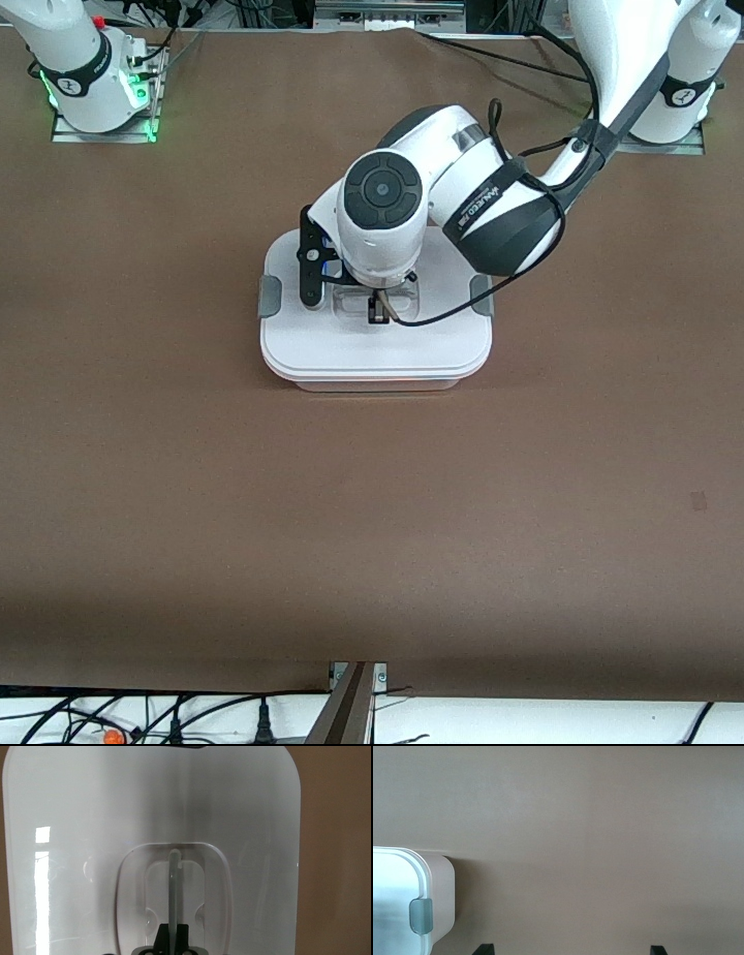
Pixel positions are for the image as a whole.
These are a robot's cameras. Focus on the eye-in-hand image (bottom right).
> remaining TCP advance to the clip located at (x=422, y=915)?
12.2 in
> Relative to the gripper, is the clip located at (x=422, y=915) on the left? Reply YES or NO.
YES
